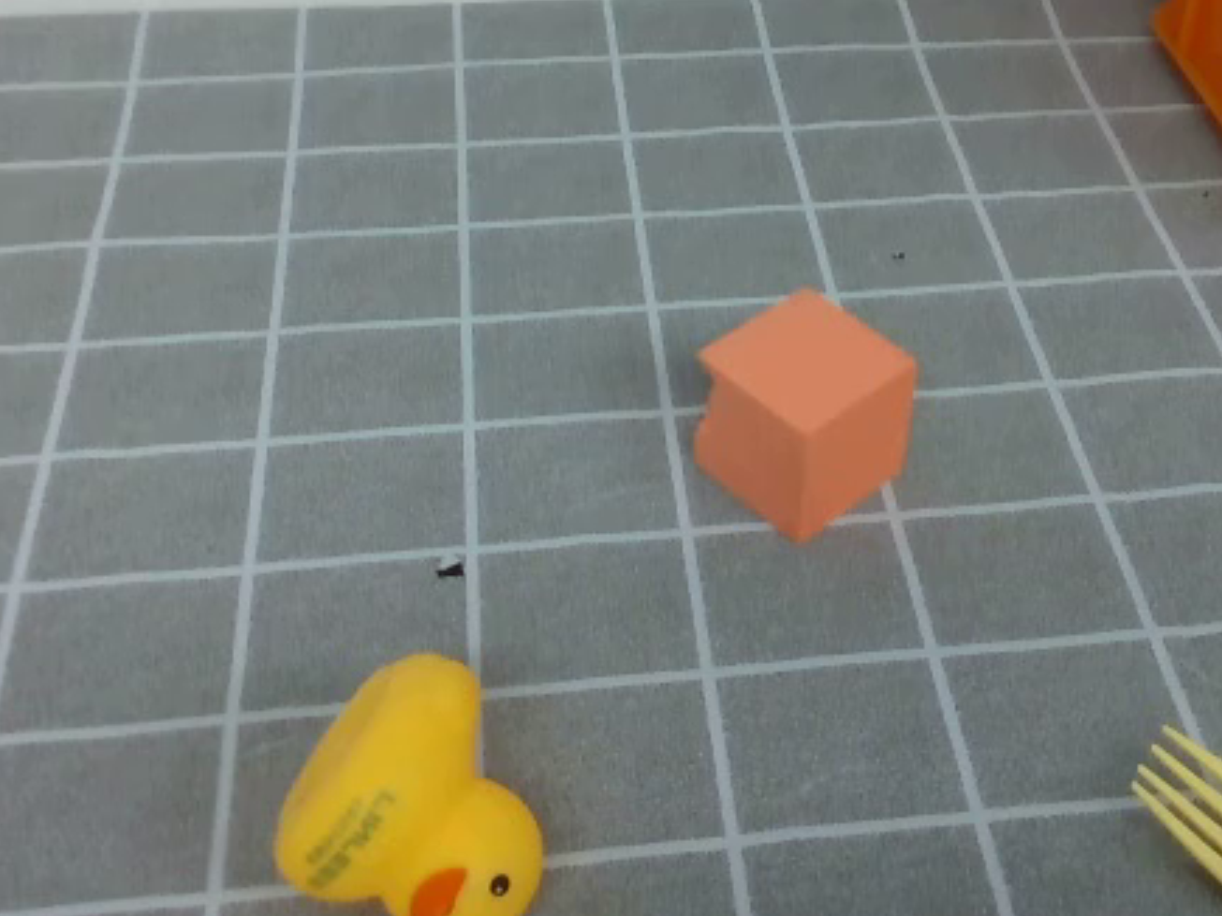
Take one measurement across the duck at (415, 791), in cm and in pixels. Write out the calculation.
True span ≈ 4.6 cm
Endpoints: (315, 752), (543, 842)
Span in the image = √((543 − 315)² + (842 − 752)²) = 245 px
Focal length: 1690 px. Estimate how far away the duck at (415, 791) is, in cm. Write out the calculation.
Depth = focal length × true span / span in the image = 1690 × 4.6 / 245 = 31.7 cm
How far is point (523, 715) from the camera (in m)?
0.36
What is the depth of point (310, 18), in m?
0.58
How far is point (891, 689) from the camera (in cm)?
37.4
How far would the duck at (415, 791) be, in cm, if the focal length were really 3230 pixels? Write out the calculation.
Depth = focal length × true span / span in the image = 3230 × 4.6 / 245 = 60.6 cm
